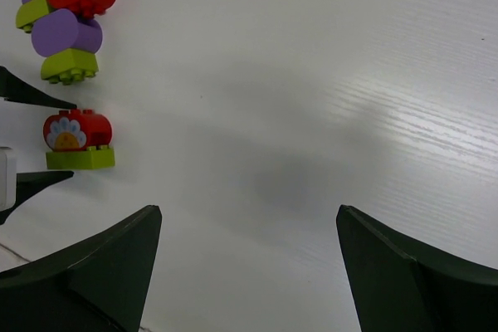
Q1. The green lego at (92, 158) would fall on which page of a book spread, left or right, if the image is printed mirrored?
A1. Right.

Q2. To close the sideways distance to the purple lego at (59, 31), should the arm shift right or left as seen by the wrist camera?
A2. Left.

